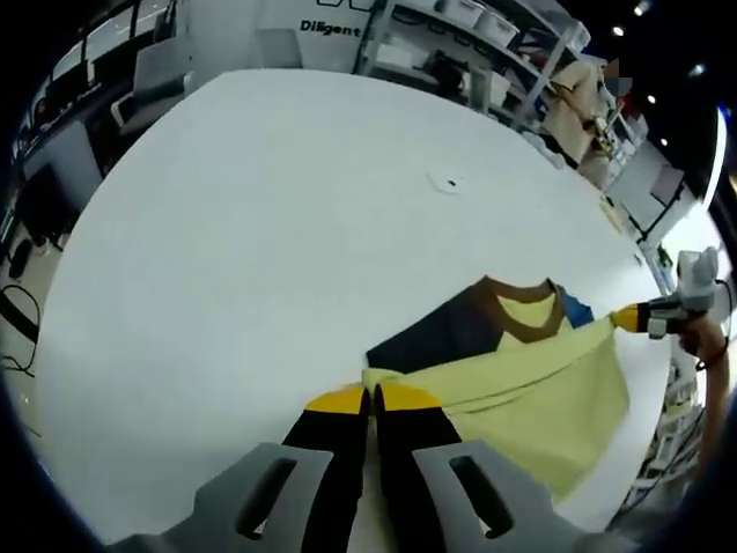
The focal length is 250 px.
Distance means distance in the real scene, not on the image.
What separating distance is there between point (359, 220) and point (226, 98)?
0.41 m

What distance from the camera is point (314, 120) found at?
12.16 inches

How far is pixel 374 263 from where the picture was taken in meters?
0.19

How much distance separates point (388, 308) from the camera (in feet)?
0.56

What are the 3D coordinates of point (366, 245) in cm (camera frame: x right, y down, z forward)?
(-0.2, -2.5, 19.8)

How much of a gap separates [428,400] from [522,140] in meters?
1.02

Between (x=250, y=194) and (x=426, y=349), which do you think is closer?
(x=426, y=349)

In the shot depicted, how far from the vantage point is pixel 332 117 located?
0.33m

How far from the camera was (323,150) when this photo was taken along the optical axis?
26.3cm

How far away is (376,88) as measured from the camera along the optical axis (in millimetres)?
511

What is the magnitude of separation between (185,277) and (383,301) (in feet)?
0.48

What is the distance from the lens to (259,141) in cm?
24.9

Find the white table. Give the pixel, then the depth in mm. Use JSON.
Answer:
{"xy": [264, 219], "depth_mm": 186}

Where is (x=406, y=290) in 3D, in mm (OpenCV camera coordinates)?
(29, 11, 183)

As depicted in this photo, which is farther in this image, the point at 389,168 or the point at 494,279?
the point at 389,168

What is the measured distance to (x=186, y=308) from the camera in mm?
131

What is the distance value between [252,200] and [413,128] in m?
0.33

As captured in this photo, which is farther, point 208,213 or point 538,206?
point 538,206
